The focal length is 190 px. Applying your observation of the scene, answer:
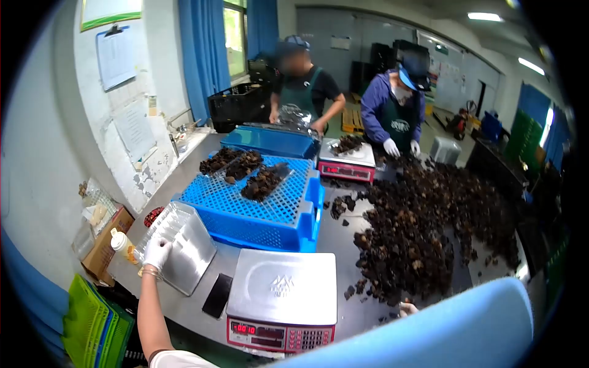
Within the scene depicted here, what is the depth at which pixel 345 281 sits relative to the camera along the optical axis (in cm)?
55.6

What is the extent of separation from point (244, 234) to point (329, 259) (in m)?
0.30

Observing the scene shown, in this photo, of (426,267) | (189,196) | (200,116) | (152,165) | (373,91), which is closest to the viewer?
(426,267)

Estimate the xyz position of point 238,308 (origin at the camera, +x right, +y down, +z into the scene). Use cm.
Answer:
(-13.3, 32.9, 42.0)

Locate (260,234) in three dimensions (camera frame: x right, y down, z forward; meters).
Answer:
(-0.089, 0.159, 0.611)

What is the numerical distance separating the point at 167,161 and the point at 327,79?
1.17 m

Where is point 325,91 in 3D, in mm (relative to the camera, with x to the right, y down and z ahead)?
(252, -639, 1131)

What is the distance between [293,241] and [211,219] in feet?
0.99

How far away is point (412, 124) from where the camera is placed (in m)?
1.04

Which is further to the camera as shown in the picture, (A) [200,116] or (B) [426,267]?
(A) [200,116]

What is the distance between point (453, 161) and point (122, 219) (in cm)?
219.5

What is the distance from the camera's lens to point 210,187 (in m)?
0.69

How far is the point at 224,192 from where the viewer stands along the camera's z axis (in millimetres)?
671

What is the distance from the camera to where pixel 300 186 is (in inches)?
26.49

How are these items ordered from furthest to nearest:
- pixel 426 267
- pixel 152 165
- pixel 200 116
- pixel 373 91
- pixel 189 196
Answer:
pixel 200 116 → pixel 373 91 → pixel 152 165 → pixel 189 196 → pixel 426 267

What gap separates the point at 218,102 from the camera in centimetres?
147.9

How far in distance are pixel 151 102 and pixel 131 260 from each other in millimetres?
841

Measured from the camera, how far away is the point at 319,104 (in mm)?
1179

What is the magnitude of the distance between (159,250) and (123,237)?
0.39 meters

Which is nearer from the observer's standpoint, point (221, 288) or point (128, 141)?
point (221, 288)

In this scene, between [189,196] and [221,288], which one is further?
[189,196]

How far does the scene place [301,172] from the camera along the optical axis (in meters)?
0.73

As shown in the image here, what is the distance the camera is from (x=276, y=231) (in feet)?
1.93
